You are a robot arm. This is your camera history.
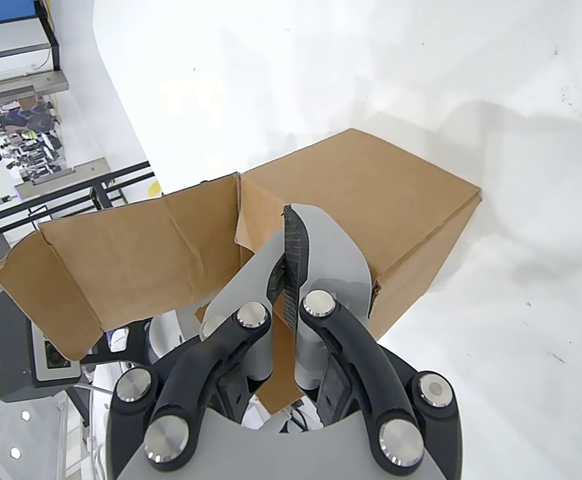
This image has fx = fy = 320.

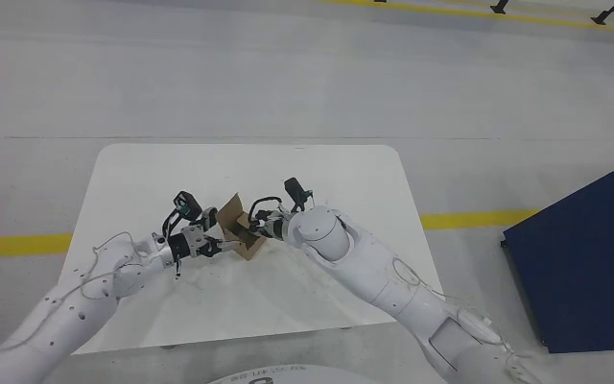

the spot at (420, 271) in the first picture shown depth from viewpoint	14.4cm
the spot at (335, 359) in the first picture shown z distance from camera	7.9cm
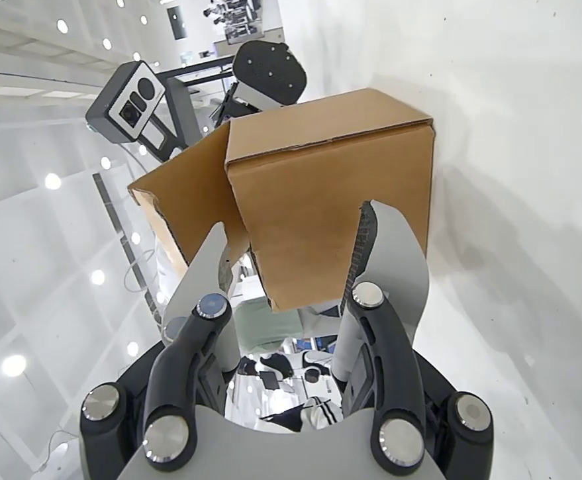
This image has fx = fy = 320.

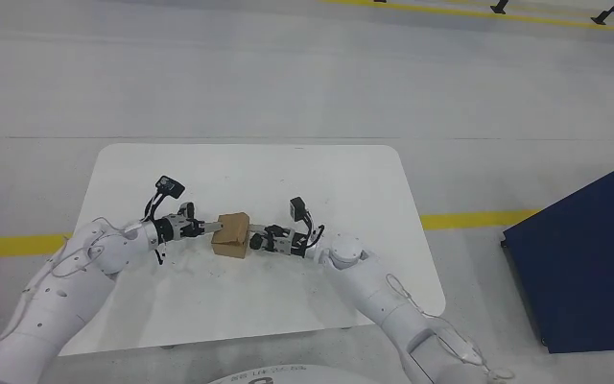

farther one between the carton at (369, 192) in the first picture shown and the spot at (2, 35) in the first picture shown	The spot at (2, 35) in the first picture shown
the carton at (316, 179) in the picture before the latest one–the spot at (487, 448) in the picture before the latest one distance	9.5cm
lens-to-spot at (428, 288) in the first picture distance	18.7cm
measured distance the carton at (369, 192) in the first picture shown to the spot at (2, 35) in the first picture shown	430.2cm
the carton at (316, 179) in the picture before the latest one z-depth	12.5cm
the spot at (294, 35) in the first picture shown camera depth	18.8cm
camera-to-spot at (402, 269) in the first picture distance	12.1cm
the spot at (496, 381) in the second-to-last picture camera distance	11.5cm
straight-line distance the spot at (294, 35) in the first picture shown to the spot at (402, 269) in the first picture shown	15.7cm
